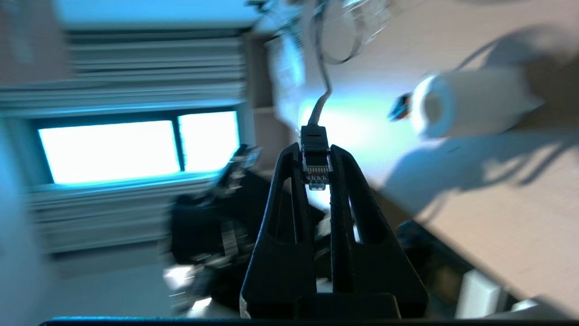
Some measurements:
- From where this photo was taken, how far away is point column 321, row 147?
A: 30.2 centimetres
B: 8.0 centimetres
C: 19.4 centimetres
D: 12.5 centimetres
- D
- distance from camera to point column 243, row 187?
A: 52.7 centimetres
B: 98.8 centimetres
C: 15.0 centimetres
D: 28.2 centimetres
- D
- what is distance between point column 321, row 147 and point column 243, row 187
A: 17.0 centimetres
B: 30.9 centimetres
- A
